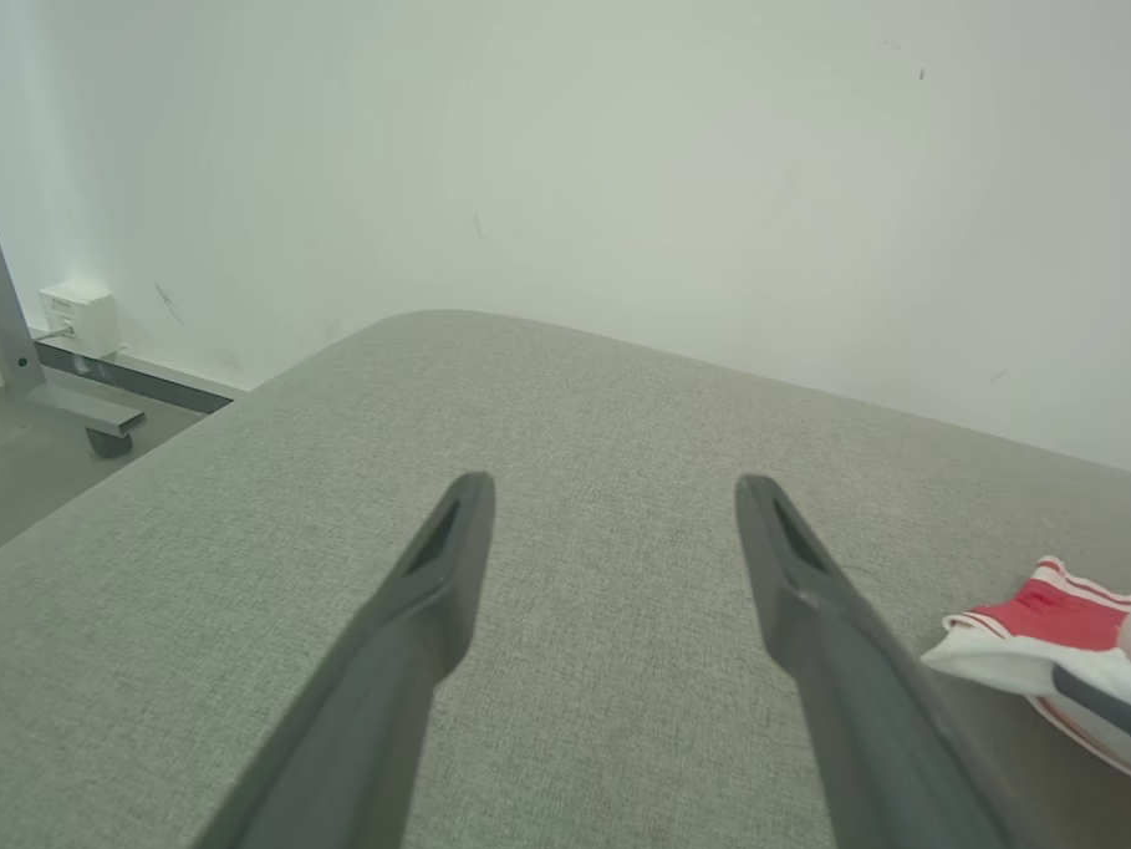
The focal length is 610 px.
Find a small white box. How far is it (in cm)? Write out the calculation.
Location: (80, 306)
Edges: (73, 283), (92, 358)
Size in the image = sqrt((92 - 73)^2 + (358 - 283)^2) = 77 px
Actual size: about 10.9 cm
Distance from the camera = focal length * actual size / size in the image = 610 * 10.9 / 77 = 86.4 cm
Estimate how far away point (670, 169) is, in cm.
60.6
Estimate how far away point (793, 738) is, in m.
0.211
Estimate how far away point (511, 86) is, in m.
0.608
